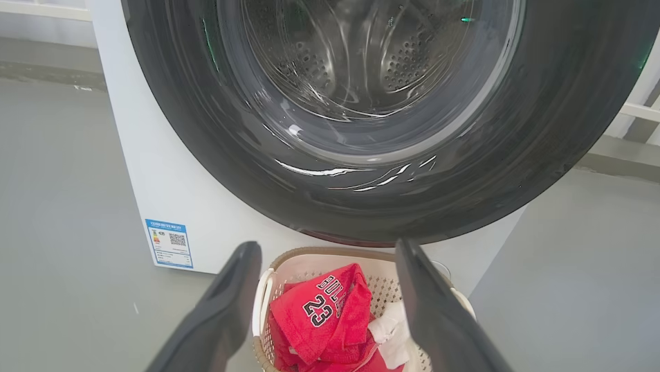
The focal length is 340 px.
Tell me: pixel <278, 45> or the blue label at <169, 244>, which is nearer the camera?
pixel <278, 45>
Pixel <243, 140> nearer to the lens than pixel <616, 211>? Write 1 for yes and 0 for no.
1
I want to know how far pixel <41, 59> is from the camera. [m] Round it.
1.17
Quick sanity check: pixel <423, 24> more than 0.2 metres out from the camera? Write 1 for yes and 0 for no.
1
How far off is pixel <656, 96> from whoever took this picture (m)? Round it.
1.27
What is the true 3D distance from pixel <175, 252> to the blue label at <169, 244> (m)? Round it.
0.02
Give me the range from the camera to pixel <175, 252>. [m] Round it.
0.62
